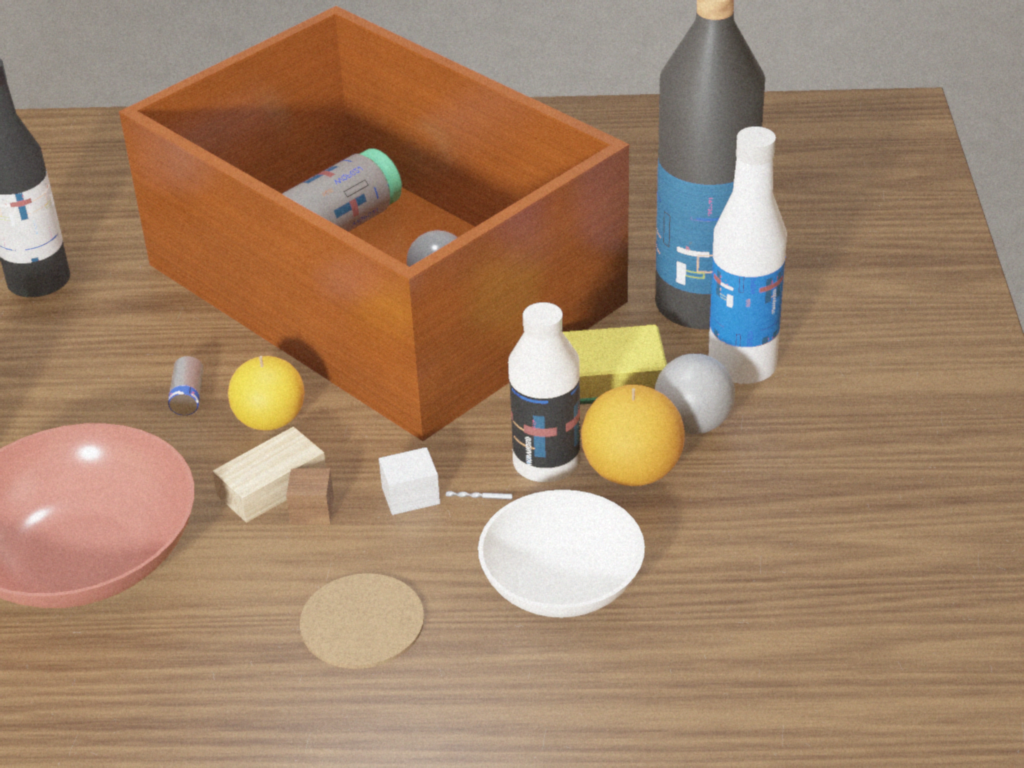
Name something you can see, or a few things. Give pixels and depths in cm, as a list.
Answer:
- ball (698,391): 148.4 cm

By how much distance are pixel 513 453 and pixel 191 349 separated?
0.334m

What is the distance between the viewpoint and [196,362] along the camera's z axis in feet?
5.215

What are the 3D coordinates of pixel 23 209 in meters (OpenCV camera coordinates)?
(-0.442, -0.158, 1.648)

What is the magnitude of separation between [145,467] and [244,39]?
2.362 metres

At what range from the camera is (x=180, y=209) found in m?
1.642

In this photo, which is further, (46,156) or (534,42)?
(534,42)

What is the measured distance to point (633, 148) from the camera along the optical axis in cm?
187.2

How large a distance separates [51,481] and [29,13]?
2564 mm

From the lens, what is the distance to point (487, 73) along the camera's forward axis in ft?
11.676

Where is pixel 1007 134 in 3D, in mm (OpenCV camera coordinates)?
(905, -456, 3327)

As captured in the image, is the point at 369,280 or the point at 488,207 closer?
the point at 369,280

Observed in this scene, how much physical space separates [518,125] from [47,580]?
1.897ft

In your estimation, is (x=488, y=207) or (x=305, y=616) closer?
(x=305, y=616)

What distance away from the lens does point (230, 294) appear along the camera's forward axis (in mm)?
1653

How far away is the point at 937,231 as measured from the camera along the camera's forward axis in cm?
174.1

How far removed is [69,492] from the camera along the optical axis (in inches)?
58.35

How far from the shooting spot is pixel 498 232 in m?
1.483
